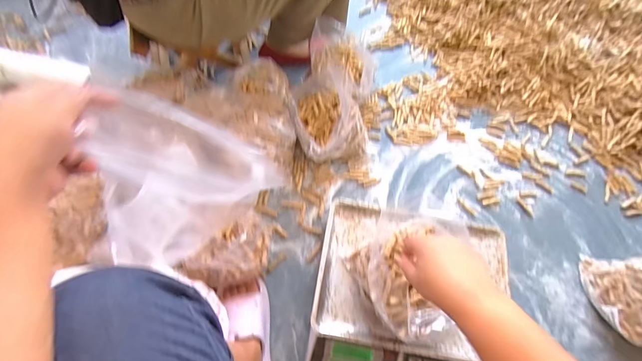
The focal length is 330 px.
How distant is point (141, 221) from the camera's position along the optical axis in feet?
1.337

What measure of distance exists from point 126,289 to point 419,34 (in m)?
1.021

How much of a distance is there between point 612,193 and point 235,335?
3.024 feet

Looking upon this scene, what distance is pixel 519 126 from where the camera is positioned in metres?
0.884

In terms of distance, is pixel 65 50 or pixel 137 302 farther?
pixel 65 50

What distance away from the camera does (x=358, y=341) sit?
0.534 meters

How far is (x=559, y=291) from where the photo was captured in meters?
0.698

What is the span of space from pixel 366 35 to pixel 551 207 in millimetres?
691

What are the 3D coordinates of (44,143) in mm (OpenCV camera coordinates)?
(-194, -26, 232)

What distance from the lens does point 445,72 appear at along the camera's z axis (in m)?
0.948

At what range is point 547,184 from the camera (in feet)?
2.652

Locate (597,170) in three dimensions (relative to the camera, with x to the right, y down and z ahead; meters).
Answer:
(0.699, -0.025, 0.838)

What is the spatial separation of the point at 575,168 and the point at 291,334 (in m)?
0.804

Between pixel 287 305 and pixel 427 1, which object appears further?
pixel 427 1

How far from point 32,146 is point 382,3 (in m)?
1.098

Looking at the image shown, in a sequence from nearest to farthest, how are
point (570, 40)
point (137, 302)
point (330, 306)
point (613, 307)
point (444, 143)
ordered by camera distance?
point (137, 302) → point (330, 306) → point (613, 307) → point (444, 143) → point (570, 40)

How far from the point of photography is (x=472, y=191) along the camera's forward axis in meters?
0.797

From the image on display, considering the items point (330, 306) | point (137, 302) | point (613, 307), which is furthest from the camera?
point (613, 307)

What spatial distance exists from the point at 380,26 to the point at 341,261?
78.2cm

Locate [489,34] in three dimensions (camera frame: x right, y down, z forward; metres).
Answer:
(0.484, -0.420, 0.950)

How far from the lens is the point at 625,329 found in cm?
61.4

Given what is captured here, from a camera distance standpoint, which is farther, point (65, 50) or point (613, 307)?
point (65, 50)

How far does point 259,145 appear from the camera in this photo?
700 mm
